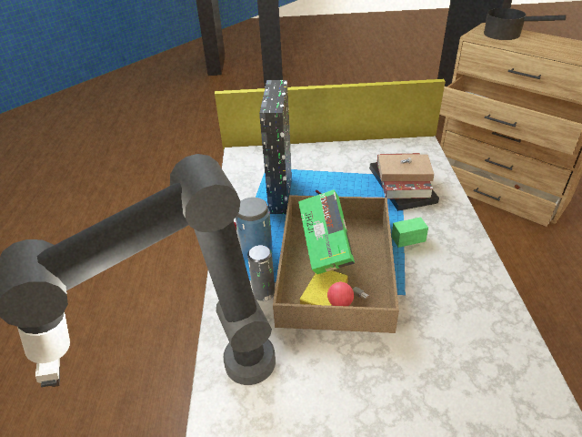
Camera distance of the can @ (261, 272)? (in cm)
approx. 103.7 cm
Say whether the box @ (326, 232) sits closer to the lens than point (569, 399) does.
no
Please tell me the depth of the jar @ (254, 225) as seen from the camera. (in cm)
approx. 112.0 cm
